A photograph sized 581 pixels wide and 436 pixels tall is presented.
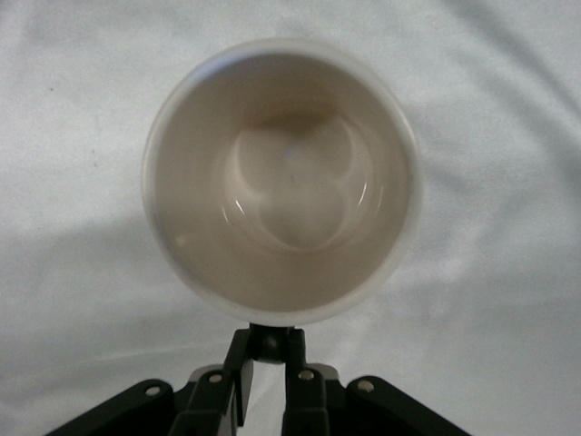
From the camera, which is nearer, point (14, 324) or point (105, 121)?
point (105, 121)

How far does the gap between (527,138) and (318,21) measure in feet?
0.48

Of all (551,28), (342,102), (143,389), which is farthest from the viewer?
(551,28)

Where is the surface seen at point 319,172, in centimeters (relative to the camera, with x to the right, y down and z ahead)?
(1.4, -2.5, 18.3)

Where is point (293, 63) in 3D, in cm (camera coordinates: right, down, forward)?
(0.0, -5.9, 13.3)

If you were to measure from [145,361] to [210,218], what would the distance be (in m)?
0.15

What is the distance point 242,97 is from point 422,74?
125 millimetres

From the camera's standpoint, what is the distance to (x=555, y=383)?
229 millimetres

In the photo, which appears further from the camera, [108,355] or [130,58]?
[108,355]

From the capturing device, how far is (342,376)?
0.24 metres

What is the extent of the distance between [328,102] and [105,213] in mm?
166

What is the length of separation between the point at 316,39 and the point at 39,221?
221mm

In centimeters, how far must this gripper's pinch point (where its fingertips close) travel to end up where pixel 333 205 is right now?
7.7

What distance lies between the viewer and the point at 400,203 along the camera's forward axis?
0.589 feet

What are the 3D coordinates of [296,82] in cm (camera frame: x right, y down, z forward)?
(0.2, -5.8, 14.8)

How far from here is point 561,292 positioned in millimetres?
222

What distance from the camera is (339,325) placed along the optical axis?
234 millimetres

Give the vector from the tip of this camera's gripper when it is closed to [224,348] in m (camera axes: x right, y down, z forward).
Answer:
(-0.036, 0.029, 0.078)

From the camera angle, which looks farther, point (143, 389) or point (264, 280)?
point (264, 280)

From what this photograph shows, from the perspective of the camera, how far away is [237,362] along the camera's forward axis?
0.423 feet

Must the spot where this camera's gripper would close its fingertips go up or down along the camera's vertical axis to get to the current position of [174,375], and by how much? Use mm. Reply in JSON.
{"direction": "down", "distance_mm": 50}

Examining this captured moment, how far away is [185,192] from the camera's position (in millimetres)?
143

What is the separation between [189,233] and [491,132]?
189 millimetres

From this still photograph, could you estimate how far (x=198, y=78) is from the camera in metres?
0.12

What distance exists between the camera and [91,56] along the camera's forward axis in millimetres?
224

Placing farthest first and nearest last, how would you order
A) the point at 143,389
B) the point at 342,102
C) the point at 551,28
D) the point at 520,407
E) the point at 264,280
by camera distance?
1. the point at 520,407
2. the point at 551,28
3. the point at 342,102
4. the point at 264,280
5. the point at 143,389

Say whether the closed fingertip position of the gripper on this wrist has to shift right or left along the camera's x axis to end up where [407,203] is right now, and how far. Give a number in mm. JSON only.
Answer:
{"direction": "right", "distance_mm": 70}
